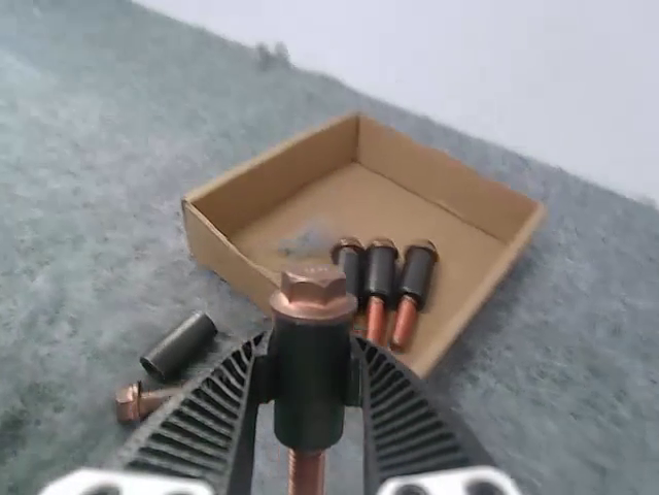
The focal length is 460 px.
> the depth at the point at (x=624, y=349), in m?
approx. 0.253 meters
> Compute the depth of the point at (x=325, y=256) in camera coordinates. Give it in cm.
approx. 27.5 centimeters
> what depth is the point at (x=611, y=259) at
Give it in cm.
approx. 30.1 centimeters
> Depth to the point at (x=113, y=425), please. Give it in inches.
approx. 7.8 inches
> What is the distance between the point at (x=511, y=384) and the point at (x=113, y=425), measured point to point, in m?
approx. 0.184 meters
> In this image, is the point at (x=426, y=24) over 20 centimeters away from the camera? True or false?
true
